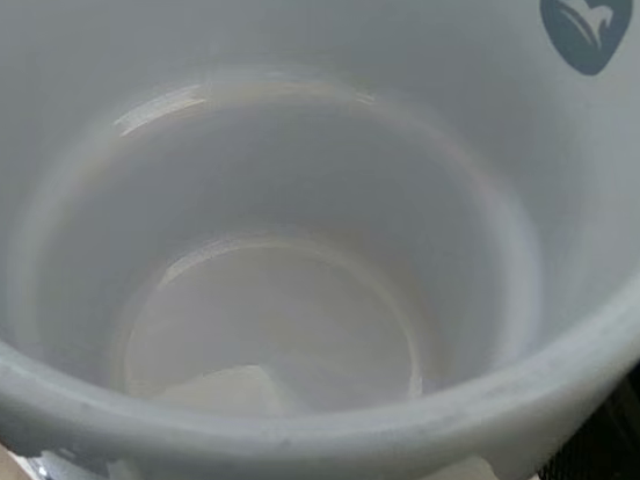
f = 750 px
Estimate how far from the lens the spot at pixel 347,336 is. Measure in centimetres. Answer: Close to 13.4cm.
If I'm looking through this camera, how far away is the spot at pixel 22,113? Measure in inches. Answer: Approximately 4.4in.
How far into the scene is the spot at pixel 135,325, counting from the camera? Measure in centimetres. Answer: The depth is 13.2cm.
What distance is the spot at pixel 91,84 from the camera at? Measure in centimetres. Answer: The depth is 12.1cm.
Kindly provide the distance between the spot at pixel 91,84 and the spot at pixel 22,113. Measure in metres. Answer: They're about 0.014m apart.
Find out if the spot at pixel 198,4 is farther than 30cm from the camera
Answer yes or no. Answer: no
